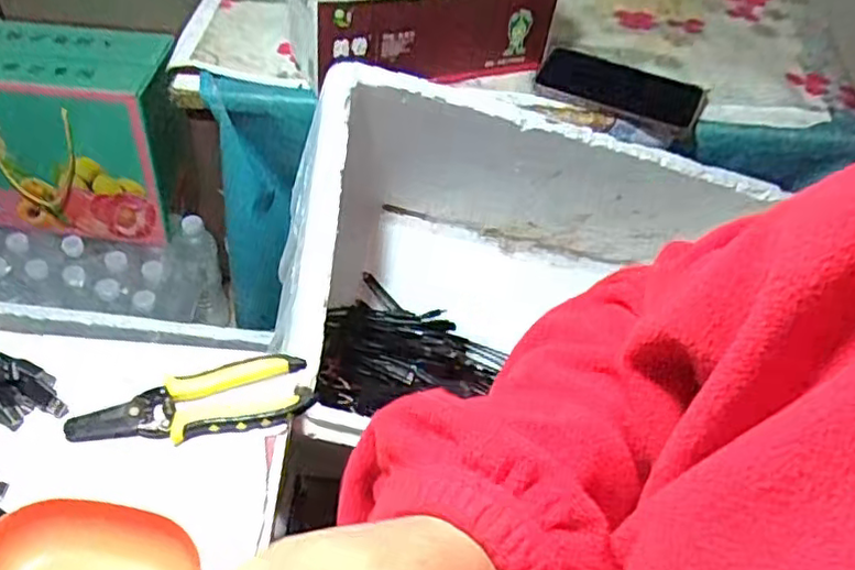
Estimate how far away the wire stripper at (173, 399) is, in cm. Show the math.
Edges: (70, 442), (308, 386)
Actual size ≈ 17.3 cm
Apparent size = √((308 − 70)² + (442 − 386)²) = 244 px
Focal length ≈ 700 px
Depth = focal length × actual size ÷ apparent size = 700 × 17.3 ÷ 244 = 49.6 cm
